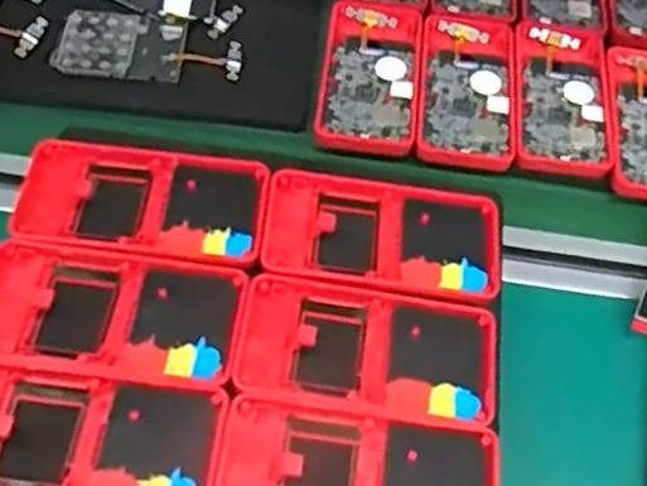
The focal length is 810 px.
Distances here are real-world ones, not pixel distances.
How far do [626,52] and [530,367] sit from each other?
0.888 ft

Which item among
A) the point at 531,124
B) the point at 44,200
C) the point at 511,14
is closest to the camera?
the point at 44,200

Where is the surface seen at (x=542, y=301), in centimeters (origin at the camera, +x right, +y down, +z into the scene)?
(12.1, 3.2, 44.2)

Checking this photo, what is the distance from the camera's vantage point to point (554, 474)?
381 millimetres

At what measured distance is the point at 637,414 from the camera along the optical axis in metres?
0.414

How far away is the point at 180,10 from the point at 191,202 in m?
0.194

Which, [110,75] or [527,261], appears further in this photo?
[110,75]

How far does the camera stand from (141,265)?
41.3 cm

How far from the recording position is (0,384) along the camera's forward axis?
15.00 inches

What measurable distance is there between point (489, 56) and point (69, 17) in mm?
285

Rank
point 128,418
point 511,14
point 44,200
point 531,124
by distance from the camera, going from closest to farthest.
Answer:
point 128,418, point 44,200, point 531,124, point 511,14

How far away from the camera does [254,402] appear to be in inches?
14.61

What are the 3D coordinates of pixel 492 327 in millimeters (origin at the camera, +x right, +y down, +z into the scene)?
(85, 42, 402)

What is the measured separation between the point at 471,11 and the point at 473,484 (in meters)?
0.353

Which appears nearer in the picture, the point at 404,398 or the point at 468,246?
the point at 404,398

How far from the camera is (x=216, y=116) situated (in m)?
0.533

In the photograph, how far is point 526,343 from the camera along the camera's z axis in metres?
0.423

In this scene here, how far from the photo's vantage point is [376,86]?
0.529 meters

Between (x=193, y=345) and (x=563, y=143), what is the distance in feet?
0.886

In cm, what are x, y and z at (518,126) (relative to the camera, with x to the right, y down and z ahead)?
(12.5, -7.4, 51.3)

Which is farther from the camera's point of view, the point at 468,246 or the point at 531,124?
the point at 531,124

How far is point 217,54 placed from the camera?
55.1cm

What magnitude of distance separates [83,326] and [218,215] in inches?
3.48
